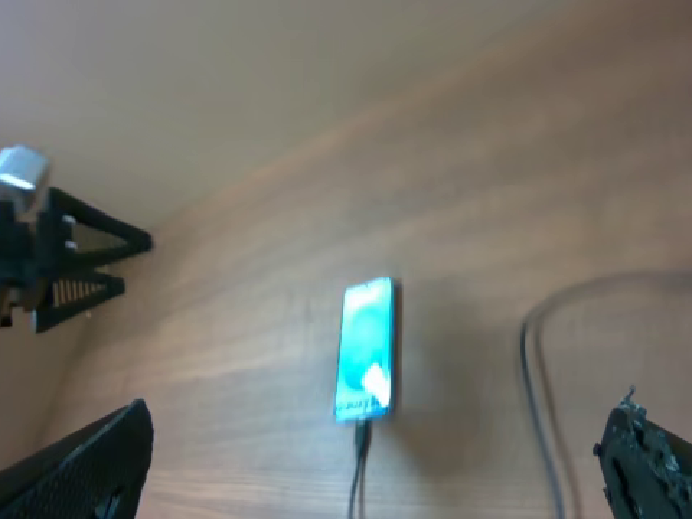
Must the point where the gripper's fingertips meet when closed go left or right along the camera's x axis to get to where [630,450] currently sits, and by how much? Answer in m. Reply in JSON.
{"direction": "right", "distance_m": 0.046}

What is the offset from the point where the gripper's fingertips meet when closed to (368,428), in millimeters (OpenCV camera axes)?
(16, 126, 350)

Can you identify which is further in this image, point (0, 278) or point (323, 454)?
point (323, 454)

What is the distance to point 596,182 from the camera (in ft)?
1.341

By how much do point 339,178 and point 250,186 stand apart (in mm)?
228

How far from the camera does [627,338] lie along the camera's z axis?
0.333 m

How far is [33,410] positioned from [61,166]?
458 mm

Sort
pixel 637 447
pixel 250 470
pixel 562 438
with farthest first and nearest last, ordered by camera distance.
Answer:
pixel 250 470 → pixel 562 438 → pixel 637 447

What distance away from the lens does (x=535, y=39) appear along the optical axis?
54.7 centimetres

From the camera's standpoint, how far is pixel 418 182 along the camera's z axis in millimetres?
562

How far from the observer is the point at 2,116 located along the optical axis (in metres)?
0.798

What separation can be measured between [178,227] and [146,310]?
0.181 meters

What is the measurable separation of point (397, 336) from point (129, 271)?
73.9 centimetres

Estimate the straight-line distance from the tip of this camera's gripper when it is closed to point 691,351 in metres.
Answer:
0.312

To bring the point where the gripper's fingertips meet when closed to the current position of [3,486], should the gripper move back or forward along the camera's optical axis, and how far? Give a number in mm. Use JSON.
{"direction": "back", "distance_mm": 30}

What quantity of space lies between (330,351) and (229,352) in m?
0.186

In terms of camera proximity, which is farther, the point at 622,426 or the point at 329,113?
the point at 329,113

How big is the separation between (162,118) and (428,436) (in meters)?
0.647

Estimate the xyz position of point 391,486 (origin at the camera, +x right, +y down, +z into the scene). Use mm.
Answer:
(40, 196, 402)

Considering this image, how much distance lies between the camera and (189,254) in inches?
34.02

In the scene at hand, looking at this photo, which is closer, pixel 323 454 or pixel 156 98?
pixel 323 454

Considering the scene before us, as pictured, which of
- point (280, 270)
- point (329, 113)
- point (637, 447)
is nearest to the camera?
point (637, 447)

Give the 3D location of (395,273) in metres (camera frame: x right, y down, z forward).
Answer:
(0.056, 0.015, 0.516)

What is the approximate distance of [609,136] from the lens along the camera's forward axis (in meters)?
0.422

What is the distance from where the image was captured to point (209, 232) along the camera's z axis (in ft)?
2.803

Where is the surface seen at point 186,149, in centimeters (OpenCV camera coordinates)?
(-27.4, -19.1, 82.8)

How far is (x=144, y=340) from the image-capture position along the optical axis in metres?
0.816
